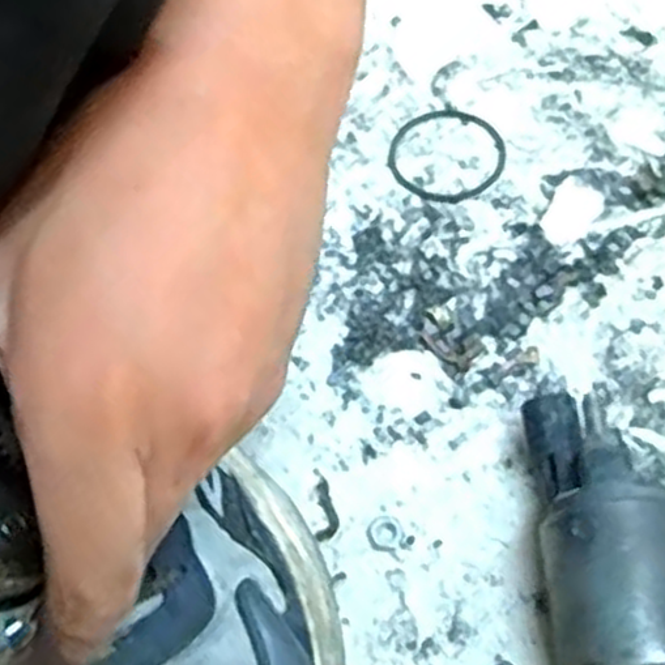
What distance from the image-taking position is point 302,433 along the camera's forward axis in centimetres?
40.9

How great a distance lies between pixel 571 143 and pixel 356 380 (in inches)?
6.79

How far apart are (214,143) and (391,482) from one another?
8.60 inches

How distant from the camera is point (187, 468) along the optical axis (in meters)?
0.21

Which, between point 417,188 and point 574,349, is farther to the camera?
point 417,188

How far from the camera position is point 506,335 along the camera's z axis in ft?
1.40

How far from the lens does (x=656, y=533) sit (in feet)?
1.08

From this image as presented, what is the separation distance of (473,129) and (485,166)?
0.078ft

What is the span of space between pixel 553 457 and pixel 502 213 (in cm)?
14.2

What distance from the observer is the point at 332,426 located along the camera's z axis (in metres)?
0.41

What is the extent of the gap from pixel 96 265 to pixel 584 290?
0.942 ft

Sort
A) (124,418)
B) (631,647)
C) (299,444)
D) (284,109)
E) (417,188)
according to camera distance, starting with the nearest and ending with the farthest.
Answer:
(124,418)
(284,109)
(631,647)
(299,444)
(417,188)

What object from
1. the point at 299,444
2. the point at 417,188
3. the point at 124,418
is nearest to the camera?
the point at 124,418

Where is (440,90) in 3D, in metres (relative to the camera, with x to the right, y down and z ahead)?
(0.057, -0.127, 0.507)

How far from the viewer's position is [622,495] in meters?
0.33

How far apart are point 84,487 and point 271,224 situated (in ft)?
0.23

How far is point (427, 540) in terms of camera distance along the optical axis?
0.38 m

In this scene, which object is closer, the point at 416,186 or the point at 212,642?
the point at 212,642

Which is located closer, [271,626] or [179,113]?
[179,113]

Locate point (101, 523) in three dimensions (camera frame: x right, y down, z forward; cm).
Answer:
(-4.7, 3.9, 19.6)

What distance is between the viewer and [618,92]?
1.637ft

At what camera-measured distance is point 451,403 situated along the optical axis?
0.41 m

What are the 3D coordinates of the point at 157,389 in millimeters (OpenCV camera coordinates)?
(-35, 12, 196)
